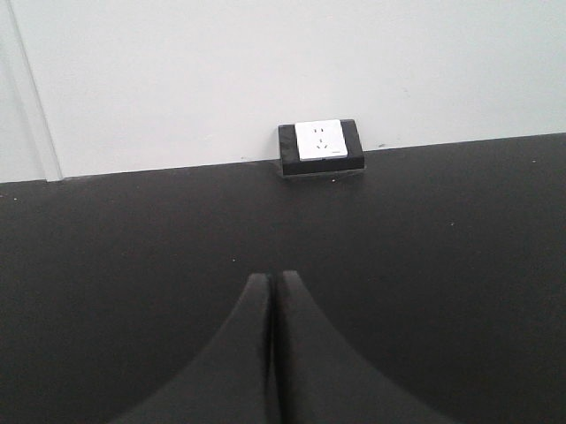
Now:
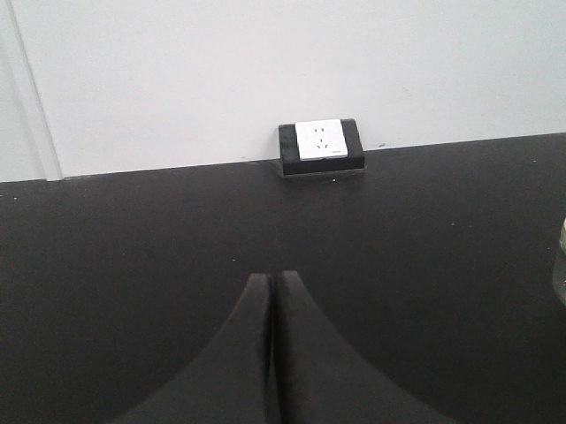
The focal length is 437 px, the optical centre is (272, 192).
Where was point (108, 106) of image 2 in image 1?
[108, 106]
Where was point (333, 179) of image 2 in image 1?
[333, 180]
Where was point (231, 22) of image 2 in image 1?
[231, 23]
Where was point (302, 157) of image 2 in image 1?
[301, 158]
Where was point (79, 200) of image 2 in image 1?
[79, 200]
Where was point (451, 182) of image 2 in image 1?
[451, 182]
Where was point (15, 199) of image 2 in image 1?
[15, 199]
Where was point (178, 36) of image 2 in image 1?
[178, 37]
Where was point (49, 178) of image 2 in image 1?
[49, 179]
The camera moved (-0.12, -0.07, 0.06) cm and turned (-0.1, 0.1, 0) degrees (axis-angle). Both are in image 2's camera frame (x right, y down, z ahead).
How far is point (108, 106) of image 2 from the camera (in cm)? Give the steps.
Match in image 1: (108, 106)
Lens distortion: small
Corrected for the turn = (108, 106) rotated by (0.1, -0.1, 0) degrees = (107, 105)
Parallax in x = 107 - 108 = -1 px, too small to triangulate
Depth by eye ~ 78.8 cm
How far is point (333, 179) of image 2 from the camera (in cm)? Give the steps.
Match in image 1: (333, 180)
Lens distortion: small
Corrected for the turn = (333, 180) rotated by (0.1, -0.1, 0) degrees = (332, 179)
Parallax in x = 332 - 333 = -1 px, too small to triangulate
Depth by eye ~ 74.1 cm
